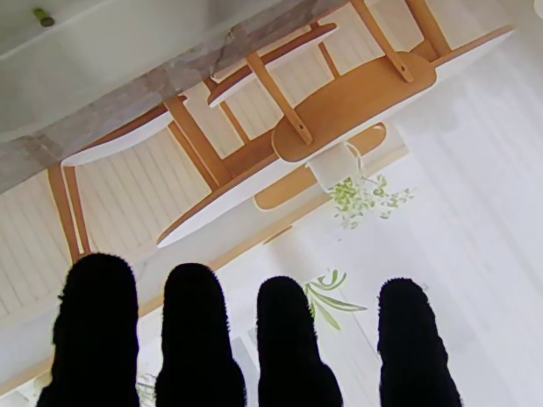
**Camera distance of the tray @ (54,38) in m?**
~0.281 metres.

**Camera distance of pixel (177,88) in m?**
~0.496 metres.

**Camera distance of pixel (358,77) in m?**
~0.479 metres.

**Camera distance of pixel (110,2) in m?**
~0.277 metres.

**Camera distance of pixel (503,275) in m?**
~0.409 metres.

